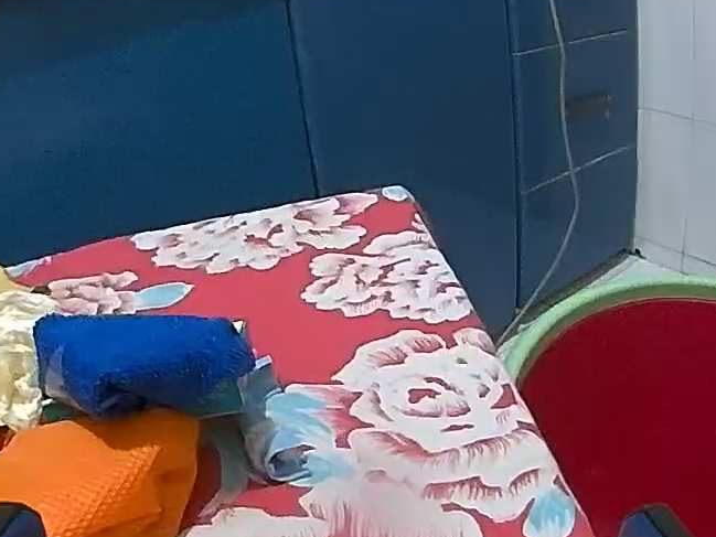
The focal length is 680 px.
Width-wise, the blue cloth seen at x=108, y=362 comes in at 3.4 cm.
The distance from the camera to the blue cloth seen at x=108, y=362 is 22.1 cm.
